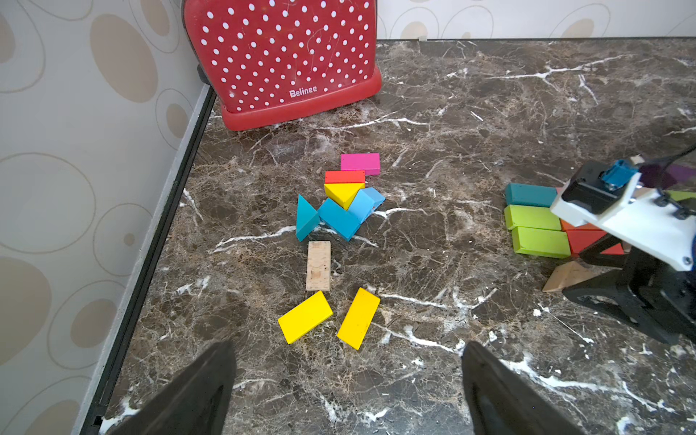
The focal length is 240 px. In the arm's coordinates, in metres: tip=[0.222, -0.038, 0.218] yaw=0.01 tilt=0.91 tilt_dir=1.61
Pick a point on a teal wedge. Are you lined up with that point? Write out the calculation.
Teal wedge: at (305, 218)
Spot straight below the gripper: (352, 345)
Offset right in the image ~ -0.060 m
Offset up in the image ~ 0.142 m
Image right, in the arm's axes = (cos(yaw), sin(yaw)) = (cos(0.01), sin(0.01)) = (1.000, 0.010)
Image up, in the arm's axes = (-sin(yaw), cos(yaw)) = (-0.010, 1.000)
Move = offset right * image right + offset up * image up = -0.060 * (1.000, 0.010) + 0.142 * (-0.010, 1.000) = (-0.061, 0.141) m
Goal = tip + move = (0.222, -0.038) + (-0.061, 0.141) = (0.161, 0.103) m
Length of the move = sqrt((-0.061)**2 + 0.141**2) = 0.154 m
Lined up (within 0.02 m)? 0.154 >= 0.02, so no
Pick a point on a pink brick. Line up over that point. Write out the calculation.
Pink brick: at (359, 163)
Spot straight below the gripper: (352, 345)
Offset right in the image ~ 0.014 m
Offset up in the image ~ 0.234 m
Image right, in the arm's axes = (cos(yaw), sin(yaw)) = (cos(0.01), sin(0.01)) = (1.000, 0.010)
Image up, in the arm's axes = (-sin(yaw), cos(yaw)) = (-0.010, 1.000)
Move = offset right * image right + offset up * image up = 0.014 * (1.000, 0.010) + 0.234 * (-0.010, 1.000) = (0.012, 0.234) m
Goal = tip + move = (0.222, -0.038) + (0.012, 0.234) = (0.234, 0.196) m
Length of the move = sqrt(0.012**2 + 0.234**2) = 0.234 m
Lined up already (within 0.02 m)? 0.234 >= 0.02, so no
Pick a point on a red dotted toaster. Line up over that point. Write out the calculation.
Red dotted toaster: at (286, 57)
Spot straight below the gripper: (352, 345)
Offset right in the image ~ -0.084 m
Offset up in the image ~ 0.334 m
Image right, in the arm's axes = (cos(yaw), sin(yaw)) = (cos(0.01), sin(0.01)) = (1.000, 0.010)
Image up, in the arm's axes = (-sin(yaw), cos(yaw)) = (-0.010, 1.000)
Move = offset right * image right + offset up * image up = -0.084 * (1.000, 0.010) + 0.334 * (-0.010, 1.000) = (-0.087, 0.333) m
Goal = tip + move = (0.222, -0.038) + (-0.087, 0.333) = (0.135, 0.295) m
Length of the move = sqrt((-0.087)**2 + 0.333**2) = 0.344 m
Lined up already (within 0.02 m)? 0.344 >= 0.02, so no
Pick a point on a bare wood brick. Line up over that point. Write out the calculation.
Bare wood brick: at (319, 266)
Spot straight below the gripper: (352, 345)
Offset right in the image ~ -0.042 m
Offset up in the image ~ 0.085 m
Image right, in the arm's axes = (cos(yaw), sin(yaw)) = (cos(0.01), sin(0.01)) = (1.000, 0.010)
Image up, in the arm's axes = (-sin(yaw), cos(yaw)) = (-0.010, 1.000)
Move = offset right * image right + offset up * image up = -0.042 * (1.000, 0.010) + 0.085 * (-0.010, 1.000) = (-0.043, 0.085) m
Goal = tip + move = (0.222, -0.038) + (-0.043, 0.085) = (0.179, 0.047) m
Length of the move = sqrt((-0.043)**2 + 0.085**2) = 0.095 m
Lined up already (within 0.02 m)? 0.095 >= 0.02, so no
